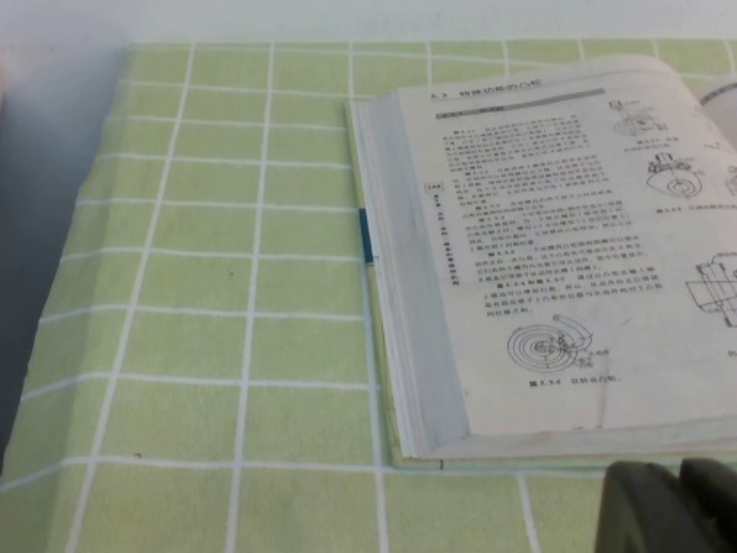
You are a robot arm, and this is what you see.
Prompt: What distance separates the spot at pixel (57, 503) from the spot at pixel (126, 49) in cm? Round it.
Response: 37 cm

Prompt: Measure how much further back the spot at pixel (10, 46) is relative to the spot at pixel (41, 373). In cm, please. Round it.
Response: 22 cm

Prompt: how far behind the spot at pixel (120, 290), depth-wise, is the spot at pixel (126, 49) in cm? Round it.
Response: 19 cm

